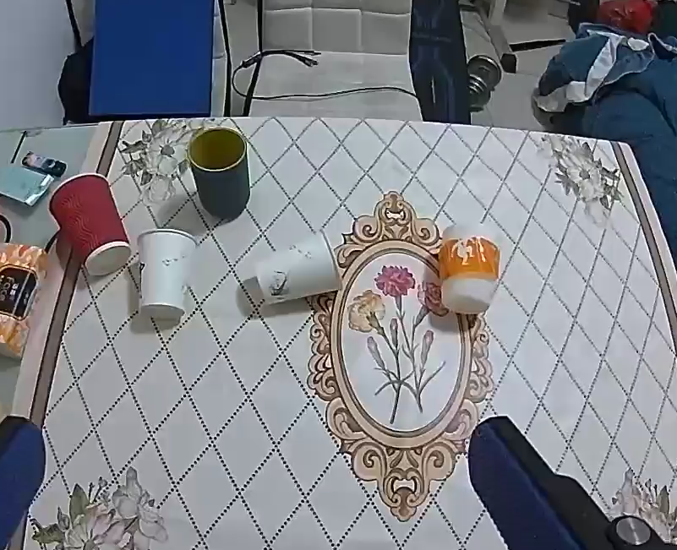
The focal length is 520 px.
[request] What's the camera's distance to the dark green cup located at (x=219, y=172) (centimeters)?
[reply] About 58.6cm.
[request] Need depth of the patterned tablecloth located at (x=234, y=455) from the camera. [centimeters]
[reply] Roughly 51.7cm.
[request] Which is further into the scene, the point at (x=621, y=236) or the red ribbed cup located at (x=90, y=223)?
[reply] The point at (x=621, y=236) is the more distant one.
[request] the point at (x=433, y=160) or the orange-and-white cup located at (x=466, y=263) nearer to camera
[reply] Closer: the orange-and-white cup located at (x=466, y=263)
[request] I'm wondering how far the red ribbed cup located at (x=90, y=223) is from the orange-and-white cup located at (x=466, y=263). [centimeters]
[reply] Roughly 45.3cm.
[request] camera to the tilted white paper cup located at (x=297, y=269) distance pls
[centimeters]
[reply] Estimated at 57.2cm.
